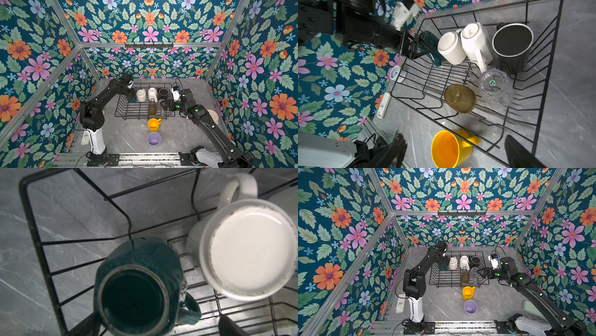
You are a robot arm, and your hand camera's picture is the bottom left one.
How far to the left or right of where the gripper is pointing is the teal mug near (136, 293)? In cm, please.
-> left 1.3 cm
